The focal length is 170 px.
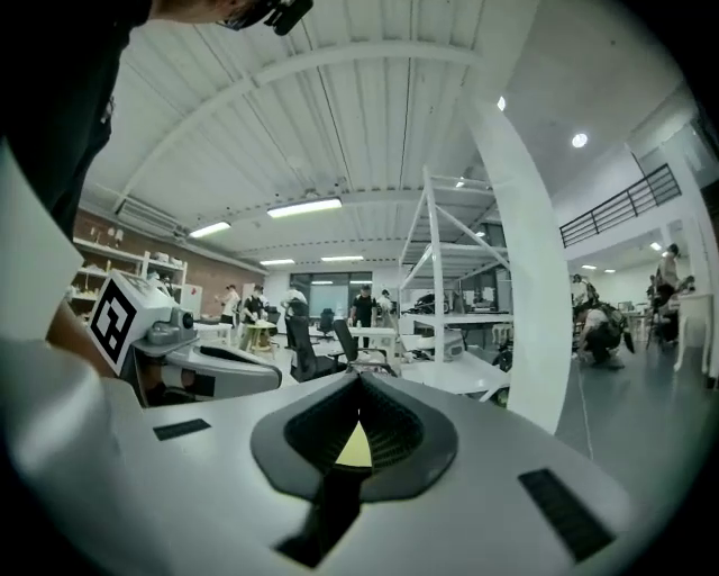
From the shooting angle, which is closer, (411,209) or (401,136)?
(401,136)

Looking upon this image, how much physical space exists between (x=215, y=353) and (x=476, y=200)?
5.058ft

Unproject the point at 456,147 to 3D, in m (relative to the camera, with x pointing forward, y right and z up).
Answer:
(1.526, 1.134, 1.680)

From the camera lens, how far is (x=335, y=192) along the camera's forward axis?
255.8cm

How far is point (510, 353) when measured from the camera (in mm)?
1146

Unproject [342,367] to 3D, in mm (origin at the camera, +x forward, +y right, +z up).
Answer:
(1772, -211, -859)

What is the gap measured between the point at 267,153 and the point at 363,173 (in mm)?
1302

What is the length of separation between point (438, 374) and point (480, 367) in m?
0.610

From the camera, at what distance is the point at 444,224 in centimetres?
145.3

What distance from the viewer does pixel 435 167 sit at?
1.900m

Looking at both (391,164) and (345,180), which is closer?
(391,164)

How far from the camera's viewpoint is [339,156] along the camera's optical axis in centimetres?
183.1

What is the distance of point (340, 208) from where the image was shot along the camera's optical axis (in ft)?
9.879

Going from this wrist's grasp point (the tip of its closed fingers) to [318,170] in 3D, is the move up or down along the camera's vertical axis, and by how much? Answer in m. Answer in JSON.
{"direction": "up", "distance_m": 1.701}

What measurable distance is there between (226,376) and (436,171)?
277.3 cm

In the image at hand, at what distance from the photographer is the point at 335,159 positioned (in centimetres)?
187.0

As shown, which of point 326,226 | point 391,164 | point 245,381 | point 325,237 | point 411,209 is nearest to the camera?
point 245,381

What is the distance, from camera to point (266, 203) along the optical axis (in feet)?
8.818

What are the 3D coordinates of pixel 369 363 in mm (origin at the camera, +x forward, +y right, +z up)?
(1273, 61, -586)

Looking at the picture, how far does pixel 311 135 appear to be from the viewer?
1.489 metres

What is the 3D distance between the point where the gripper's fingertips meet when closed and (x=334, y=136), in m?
2.283

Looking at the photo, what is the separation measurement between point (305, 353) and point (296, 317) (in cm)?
37.6

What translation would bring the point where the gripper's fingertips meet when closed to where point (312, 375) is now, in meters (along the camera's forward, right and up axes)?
(1.399, -0.458, -0.773)

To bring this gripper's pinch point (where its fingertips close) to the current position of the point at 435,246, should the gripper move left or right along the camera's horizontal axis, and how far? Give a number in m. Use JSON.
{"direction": "right", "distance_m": 0.422}

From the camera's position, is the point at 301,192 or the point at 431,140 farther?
the point at 301,192

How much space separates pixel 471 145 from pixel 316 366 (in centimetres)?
299.2

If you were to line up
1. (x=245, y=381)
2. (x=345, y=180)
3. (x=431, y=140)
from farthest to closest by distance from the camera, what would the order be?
(x=345, y=180), (x=431, y=140), (x=245, y=381)
